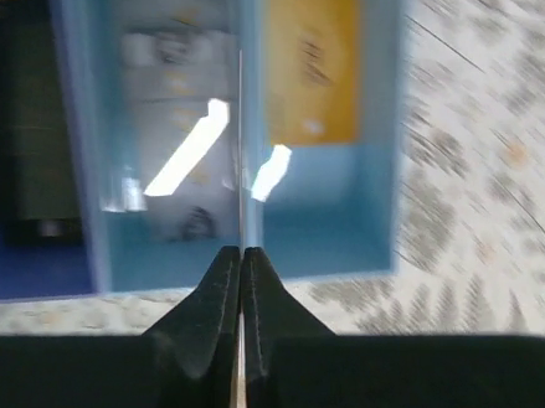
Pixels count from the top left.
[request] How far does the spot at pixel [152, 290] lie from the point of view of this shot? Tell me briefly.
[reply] 263 mm from the camera.
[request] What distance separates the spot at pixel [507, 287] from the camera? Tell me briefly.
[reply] Depth: 370 mm.
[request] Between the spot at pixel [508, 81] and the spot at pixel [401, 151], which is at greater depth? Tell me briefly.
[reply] That would be the spot at pixel [508, 81].
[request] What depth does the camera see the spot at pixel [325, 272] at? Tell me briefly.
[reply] Its depth is about 293 mm.
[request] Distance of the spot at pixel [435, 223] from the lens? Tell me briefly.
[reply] Close to 350 mm.
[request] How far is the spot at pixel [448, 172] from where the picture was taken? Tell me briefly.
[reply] Maybe 340 mm.
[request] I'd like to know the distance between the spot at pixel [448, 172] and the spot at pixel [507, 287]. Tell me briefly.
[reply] Approximately 95 mm.
